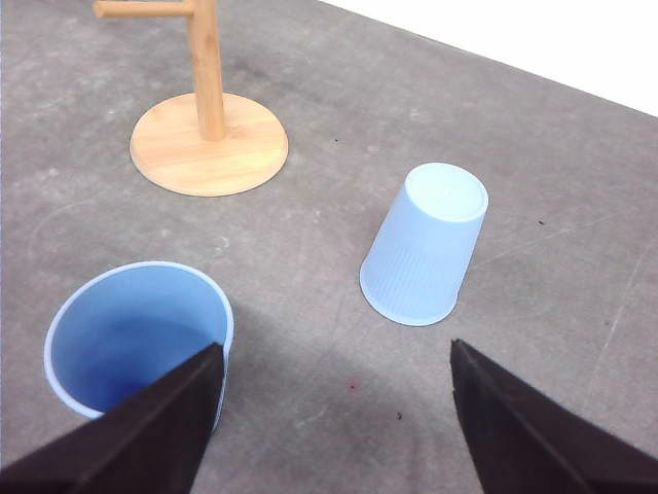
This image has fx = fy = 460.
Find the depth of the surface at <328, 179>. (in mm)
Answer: Around 459 mm
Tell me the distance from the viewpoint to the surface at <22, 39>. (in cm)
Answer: Around 54.4 cm
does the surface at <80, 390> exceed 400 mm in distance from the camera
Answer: No
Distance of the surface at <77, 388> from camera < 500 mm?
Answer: Yes
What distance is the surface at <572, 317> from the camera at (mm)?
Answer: Around 388 mm
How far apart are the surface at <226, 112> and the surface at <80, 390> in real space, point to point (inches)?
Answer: Around 13.0 in
